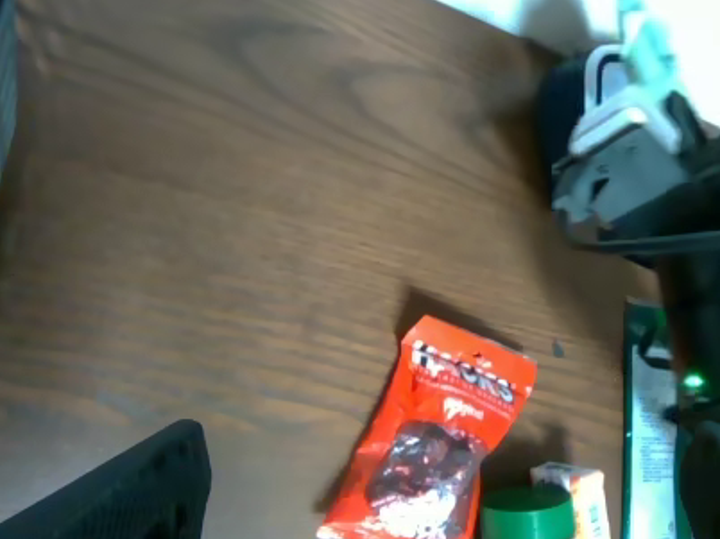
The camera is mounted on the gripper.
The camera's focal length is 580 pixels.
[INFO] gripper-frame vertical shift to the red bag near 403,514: down by 0.24 metres
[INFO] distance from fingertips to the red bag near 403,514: 0.31 metres
